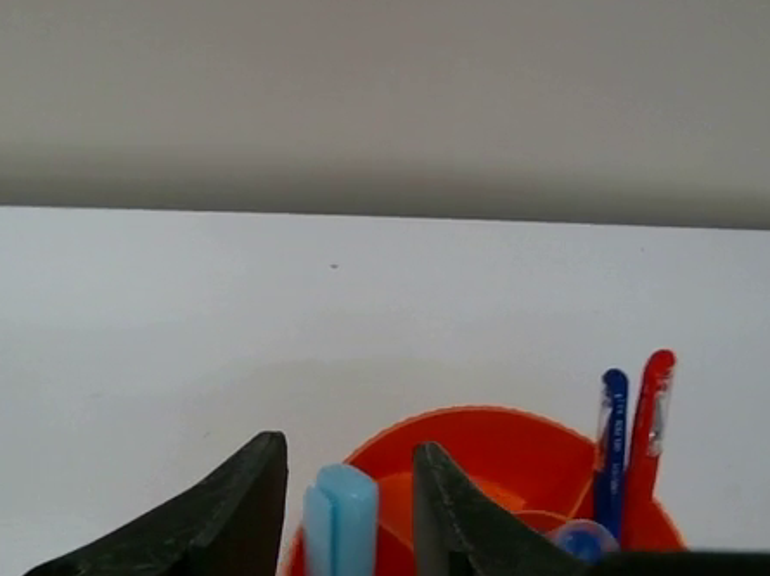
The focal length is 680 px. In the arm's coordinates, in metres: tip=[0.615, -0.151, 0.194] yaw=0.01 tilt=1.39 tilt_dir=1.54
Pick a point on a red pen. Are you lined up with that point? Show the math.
Red pen: at (646, 441)
Going straight down, the gripper lands at: (306, 529)
Offset right in the image: about 0.110 m
Offset up in the image: about 0.034 m
Image right, in the arm's axes = (cos(yaw), sin(yaw)) = (cos(0.01), sin(0.01)) = (1.000, 0.010)
Image up, in the arm's axes = (-sin(yaw), cos(yaw)) = (-0.010, 1.000)
Move = offset right * image right + offset up * image up = 0.110 * (1.000, 0.010) + 0.034 * (-0.010, 1.000) = (0.110, 0.035) m
Target = tip + move = (0.615, -0.151) + (0.110, 0.035) = (0.725, -0.116) m
Length of the move = sqrt(0.110^2 + 0.035^2) = 0.115 m
Lined up (within 0.02 m)? 0.115 >= 0.02, so no
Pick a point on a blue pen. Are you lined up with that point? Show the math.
Blue pen: at (616, 388)
Going straight down, the gripper lands at: (306, 529)
Offset right in the image: about 0.098 m
Offset up in the image: about 0.049 m
Image right, in the arm's axes = (cos(yaw), sin(yaw)) = (cos(0.01), sin(0.01)) = (1.000, 0.010)
Image up, in the arm's axes = (-sin(yaw), cos(yaw)) = (-0.010, 1.000)
Move = offset right * image right + offset up * image up = 0.098 * (1.000, 0.010) + 0.049 * (-0.010, 1.000) = (0.098, 0.050) m
Target = tip + move = (0.615, -0.151) + (0.098, 0.050) = (0.713, -0.101) m
Length of the move = sqrt(0.098^2 + 0.050^2) = 0.110 m
Lined up (within 0.02 m)? 0.110 >= 0.02, so no
